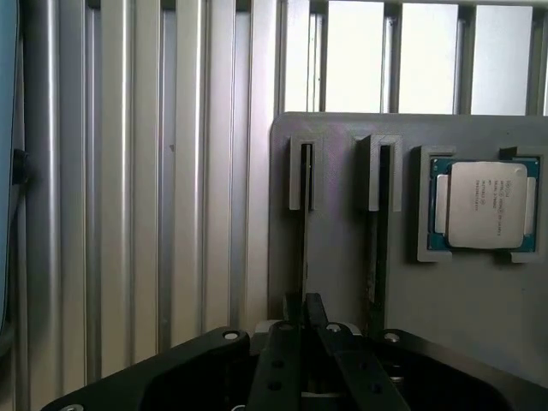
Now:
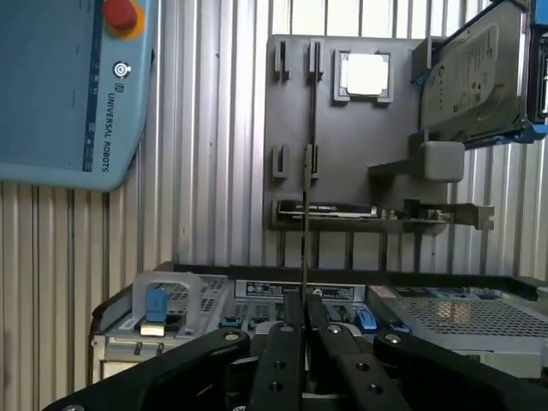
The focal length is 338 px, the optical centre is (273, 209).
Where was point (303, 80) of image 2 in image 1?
[349, 207]
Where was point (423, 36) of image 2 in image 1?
out of view
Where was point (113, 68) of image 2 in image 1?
out of view
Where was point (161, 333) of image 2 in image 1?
out of view
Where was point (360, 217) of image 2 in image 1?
out of view
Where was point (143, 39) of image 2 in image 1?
out of view
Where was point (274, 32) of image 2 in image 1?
[287, 106]
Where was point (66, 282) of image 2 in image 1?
out of view
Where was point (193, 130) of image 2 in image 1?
[124, 306]
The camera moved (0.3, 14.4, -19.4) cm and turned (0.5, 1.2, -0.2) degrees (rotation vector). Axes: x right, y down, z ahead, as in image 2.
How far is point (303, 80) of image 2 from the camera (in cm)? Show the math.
Match in image 1: (349, 207)
Lens distortion: small
Without the rotation = (349, 207) rotated by (-0.5, -1.2, 0.2) degrees = (342, 210)
Parallax in y = 210 − 80 = 130 px
Pixels from centre = 210 − 209 = 1 px
Depth = (focal length × move down − pixels from centre × move ahead) / parallax = (338 × 14.4 − 1 × (-19.4)) / 130 = (4867.2 − (-19.4)) / 130 = 4886.6 / 130 = 37.6 cm
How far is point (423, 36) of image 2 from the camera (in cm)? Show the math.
Match in image 1: out of view, so can't triangulate
Estimated depth ≈ 38.0 cm
